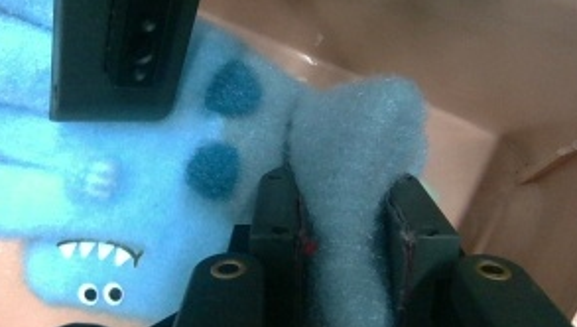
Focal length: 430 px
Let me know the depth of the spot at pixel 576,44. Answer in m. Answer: 0.101 meters
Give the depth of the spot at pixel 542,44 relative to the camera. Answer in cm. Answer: 10.8 centimeters
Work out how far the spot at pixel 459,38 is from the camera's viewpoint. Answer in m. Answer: 0.124 meters
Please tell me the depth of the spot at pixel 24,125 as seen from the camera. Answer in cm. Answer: 8.9 centimeters
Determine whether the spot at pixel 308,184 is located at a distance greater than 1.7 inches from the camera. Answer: yes
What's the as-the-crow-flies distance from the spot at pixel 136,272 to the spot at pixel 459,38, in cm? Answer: 10.7 centimeters
